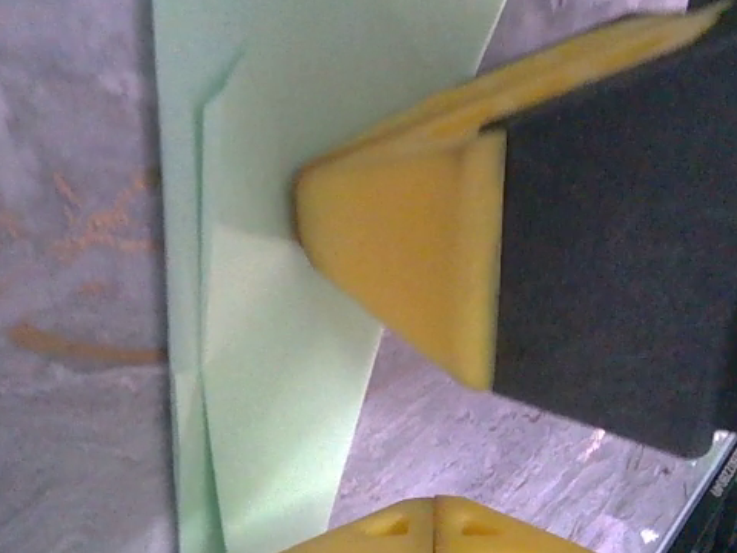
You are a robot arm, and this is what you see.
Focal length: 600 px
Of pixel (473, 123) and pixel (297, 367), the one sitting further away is pixel (297, 367).
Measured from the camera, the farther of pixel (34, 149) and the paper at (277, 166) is the paper at (277, 166).
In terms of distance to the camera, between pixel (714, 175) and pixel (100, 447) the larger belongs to pixel (100, 447).
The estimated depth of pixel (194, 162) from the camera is 9 cm.
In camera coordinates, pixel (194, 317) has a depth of 9 cm.
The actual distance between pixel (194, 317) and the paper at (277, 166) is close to 3 cm.
